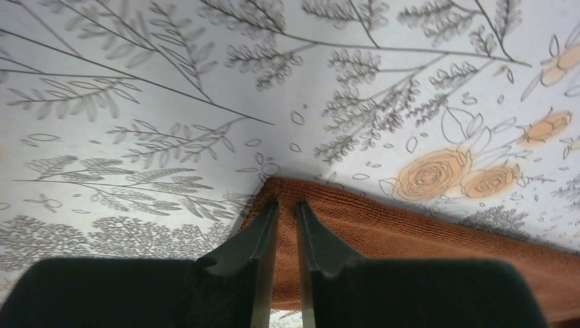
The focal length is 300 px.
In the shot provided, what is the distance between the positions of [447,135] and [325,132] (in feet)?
0.191

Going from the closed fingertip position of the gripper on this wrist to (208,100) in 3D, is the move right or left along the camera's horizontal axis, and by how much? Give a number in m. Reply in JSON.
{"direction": "left", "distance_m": 0.027}

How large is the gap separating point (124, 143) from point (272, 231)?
66mm

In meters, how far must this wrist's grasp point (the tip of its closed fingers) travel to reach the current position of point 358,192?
0.039

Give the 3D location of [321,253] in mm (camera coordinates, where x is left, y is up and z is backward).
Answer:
(-8, -24, -79)

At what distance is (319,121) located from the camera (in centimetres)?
11.7

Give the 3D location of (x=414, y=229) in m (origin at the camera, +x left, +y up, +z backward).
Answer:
(-0.075, -0.038, -0.177)

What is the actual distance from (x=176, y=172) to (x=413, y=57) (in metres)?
0.103

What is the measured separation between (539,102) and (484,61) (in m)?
0.042

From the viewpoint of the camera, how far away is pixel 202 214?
0.149 meters

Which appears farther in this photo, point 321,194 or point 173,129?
point 321,194

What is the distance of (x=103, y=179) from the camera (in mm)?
123

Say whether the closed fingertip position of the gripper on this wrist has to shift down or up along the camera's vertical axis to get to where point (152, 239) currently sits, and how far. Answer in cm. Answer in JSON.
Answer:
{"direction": "down", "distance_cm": 2.0}

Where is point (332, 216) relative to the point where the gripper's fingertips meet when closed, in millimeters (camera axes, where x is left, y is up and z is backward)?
(-24, -6, -6)

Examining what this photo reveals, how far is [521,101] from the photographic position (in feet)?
0.407

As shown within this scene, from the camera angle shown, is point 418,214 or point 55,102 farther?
point 418,214

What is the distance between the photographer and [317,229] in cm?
10.0

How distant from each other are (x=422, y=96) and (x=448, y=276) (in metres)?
0.098

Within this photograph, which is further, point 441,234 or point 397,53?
point 441,234

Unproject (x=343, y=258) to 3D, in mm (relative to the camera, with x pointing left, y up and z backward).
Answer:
(-13, -24, -76)

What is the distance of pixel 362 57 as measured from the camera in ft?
0.328

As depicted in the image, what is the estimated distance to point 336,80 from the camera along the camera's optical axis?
10.5 cm

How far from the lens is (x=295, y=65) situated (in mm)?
99

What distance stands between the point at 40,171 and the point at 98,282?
115mm

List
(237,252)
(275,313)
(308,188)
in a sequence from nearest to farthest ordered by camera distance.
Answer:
(237,252) < (308,188) < (275,313)

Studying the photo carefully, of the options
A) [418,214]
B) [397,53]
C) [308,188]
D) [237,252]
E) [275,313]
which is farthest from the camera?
[275,313]

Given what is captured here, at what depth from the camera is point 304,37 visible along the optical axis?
0.303 ft
